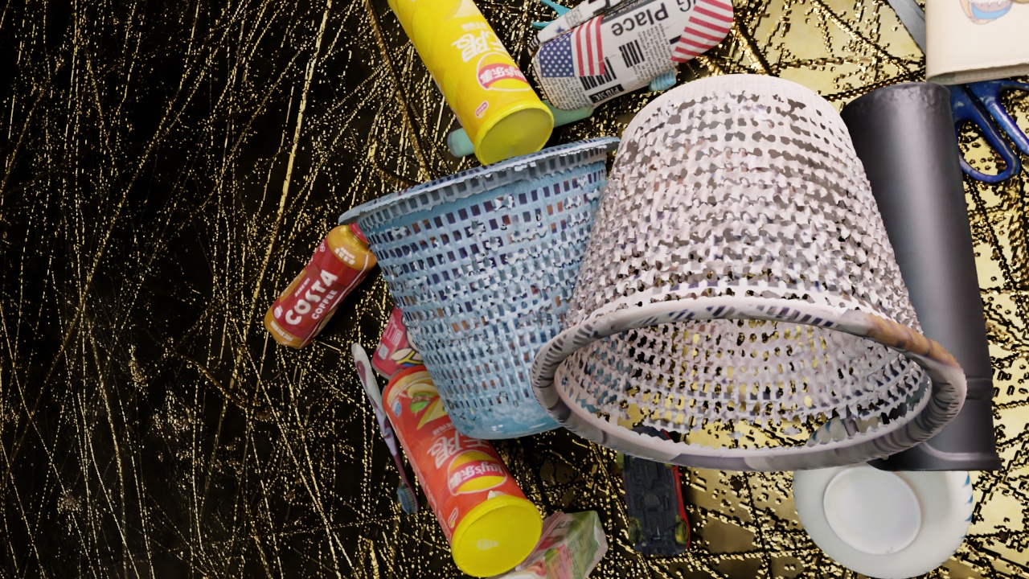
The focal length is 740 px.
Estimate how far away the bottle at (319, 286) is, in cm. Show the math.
Edge pixels: (363, 233), (275, 340)
Actual span across the line of sight ≈ 14.5 cm
Span in the image = √((363 − 275)² + (340 − 233)²) = 139 px
Depth = focal length × actual span / span in the image = 740 × 14.5 / 139 = 77.2 cm
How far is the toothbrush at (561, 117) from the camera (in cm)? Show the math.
Edge pixels: (448, 146), (677, 73)
Actual span across the line of sight ≈ 21.3 cm
Span in the image = √((677 − 448)² + (146 − 73)²) = 240 px
Depth = focal length × actual span / span in the image = 740 × 21.3 / 240 = 65.7 cm
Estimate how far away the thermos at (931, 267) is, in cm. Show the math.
Edge pixels: (902, 83), (936, 470)
Actual span across the line of sight ≈ 25.3 cm
Span in the image = √((936 − 902)² + (470 − 83)²) = 388 px
Depth = focal length × actual span / span in the image = 740 × 25.3 / 388 = 48.3 cm
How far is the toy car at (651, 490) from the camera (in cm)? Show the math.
Edge pixels: (647, 426), (662, 556)
Actual span across the line of sight ≈ 10.8 cm
Span in the image = √((662 − 647)² + (556 − 426)²) = 131 px
Depth = focal length × actual span / span in the image = 740 × 10.8 / 131 = 61.0 cm
